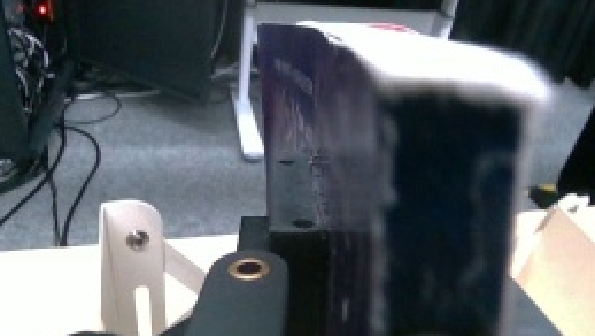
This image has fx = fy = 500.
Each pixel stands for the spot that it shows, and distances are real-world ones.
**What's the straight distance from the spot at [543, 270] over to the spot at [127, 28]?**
Roughly 157.7 centimetres

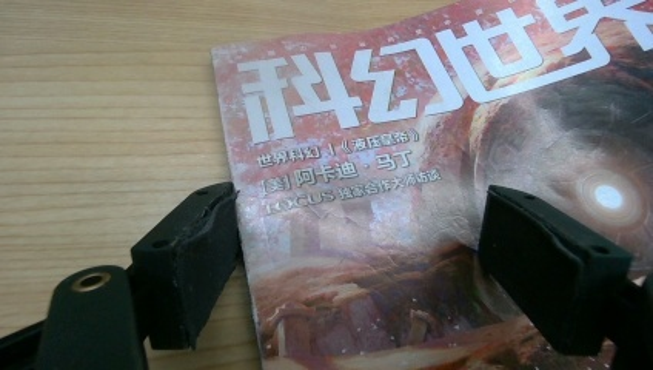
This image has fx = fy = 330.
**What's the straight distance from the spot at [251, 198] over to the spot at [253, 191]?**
Roughly 0.2 centimetres

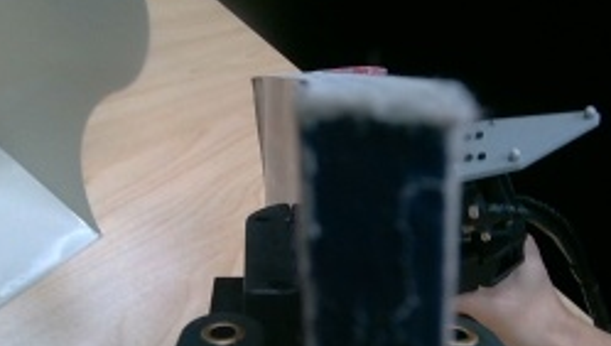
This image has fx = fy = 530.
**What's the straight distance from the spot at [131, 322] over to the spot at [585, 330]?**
Roughly 26.7 centimetres

